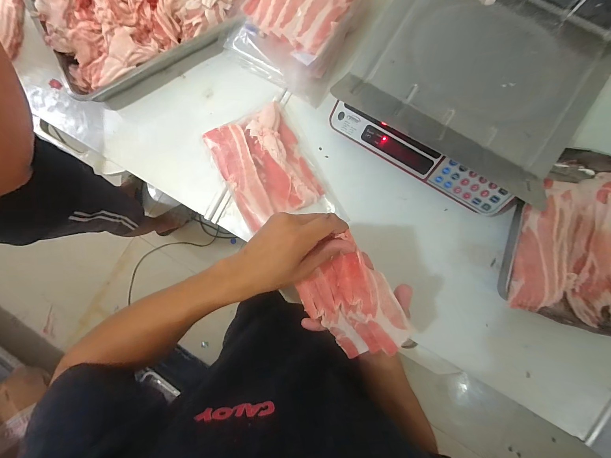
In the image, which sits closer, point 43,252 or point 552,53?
point 552,53

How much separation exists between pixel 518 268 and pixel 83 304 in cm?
221.5

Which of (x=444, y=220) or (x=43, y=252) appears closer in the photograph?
(x=444, y=220)

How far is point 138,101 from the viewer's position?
0.554m

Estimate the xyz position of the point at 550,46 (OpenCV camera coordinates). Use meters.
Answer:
(0.391, -0.292, 0.412)

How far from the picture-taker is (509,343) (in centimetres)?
45.8

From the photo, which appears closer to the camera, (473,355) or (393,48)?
(393,48)

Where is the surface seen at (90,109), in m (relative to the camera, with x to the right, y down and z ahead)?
(-0.461, -0.256, 0.553)

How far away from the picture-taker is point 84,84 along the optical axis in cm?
52.1

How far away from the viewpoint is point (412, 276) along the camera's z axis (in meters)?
0.508

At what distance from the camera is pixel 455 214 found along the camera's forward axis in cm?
48.4

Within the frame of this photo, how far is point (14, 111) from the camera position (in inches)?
17.54

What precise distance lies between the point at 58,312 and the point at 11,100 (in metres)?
1.685

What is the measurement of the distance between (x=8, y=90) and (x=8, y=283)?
174.0 cm

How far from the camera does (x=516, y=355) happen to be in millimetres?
463

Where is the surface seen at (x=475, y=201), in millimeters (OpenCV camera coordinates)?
(301, -49, 457)

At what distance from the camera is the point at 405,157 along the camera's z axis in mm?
473

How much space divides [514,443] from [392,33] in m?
1.899

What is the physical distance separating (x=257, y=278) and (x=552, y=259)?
1.611 ft

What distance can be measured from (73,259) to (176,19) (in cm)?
178.2

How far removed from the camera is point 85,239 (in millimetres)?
1694
